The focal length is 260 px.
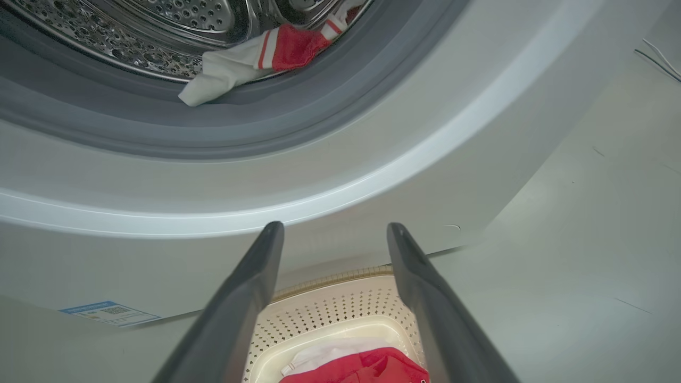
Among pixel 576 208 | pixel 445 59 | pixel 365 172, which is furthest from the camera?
pixel 576 208

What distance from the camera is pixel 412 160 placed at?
0.234 metres

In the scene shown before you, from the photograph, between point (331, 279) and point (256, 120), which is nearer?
point (256, 120)

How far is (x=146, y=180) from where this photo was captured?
19.7cm

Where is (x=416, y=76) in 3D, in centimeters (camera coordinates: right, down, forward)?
(5.5, -9.5, 18.2)

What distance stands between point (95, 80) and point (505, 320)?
557 mm

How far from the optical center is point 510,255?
46.6 centimetres

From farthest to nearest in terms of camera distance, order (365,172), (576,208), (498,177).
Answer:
1. (576,208)
2. (498,177)
3. (365,172)

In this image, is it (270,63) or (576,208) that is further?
(576,208)

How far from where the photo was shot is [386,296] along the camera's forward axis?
354 mm

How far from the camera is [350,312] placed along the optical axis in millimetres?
382

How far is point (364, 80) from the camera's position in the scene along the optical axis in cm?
17.3

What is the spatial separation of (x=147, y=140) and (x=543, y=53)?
0.909ft

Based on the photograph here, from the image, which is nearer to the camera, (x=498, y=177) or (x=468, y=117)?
(x=468, y=117)

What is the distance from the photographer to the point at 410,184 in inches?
9.98

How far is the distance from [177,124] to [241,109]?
4.5cm

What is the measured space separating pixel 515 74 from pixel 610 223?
54.3 cm

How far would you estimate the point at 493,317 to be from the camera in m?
0.406

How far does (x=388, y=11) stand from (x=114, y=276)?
1.102 feet

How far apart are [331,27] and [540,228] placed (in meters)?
0.532

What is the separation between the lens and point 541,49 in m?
0.167

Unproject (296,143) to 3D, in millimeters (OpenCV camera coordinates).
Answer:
(-34, -51, 202)

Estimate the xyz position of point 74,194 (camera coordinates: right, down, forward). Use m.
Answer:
(-0.199, -0.011, 0.187)
